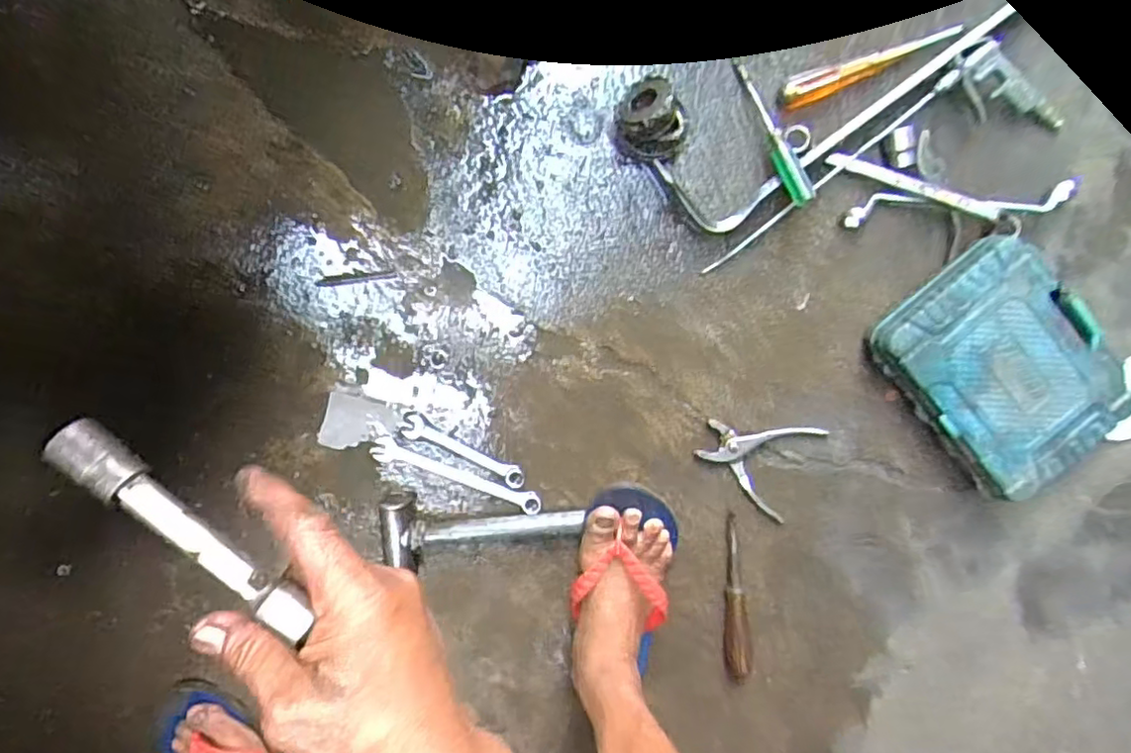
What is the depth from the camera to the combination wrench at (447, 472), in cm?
72.3
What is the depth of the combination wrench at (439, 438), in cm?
72.3
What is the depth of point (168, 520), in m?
0.29
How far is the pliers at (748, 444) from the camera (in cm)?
72.4
